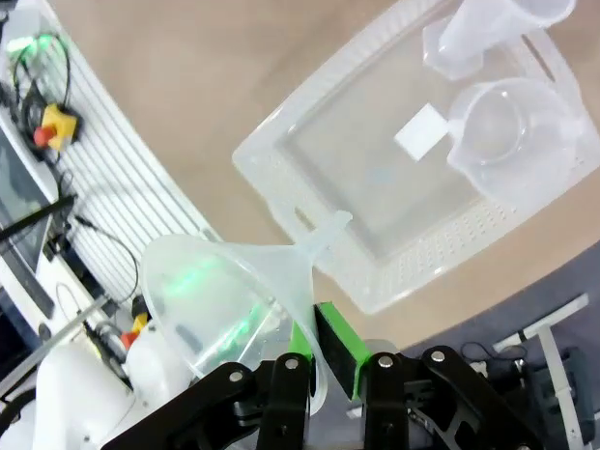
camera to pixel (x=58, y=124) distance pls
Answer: 590 mm
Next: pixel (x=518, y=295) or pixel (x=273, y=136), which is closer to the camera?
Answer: pixel (x=273, y=136)
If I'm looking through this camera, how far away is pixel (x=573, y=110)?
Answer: 229 mm
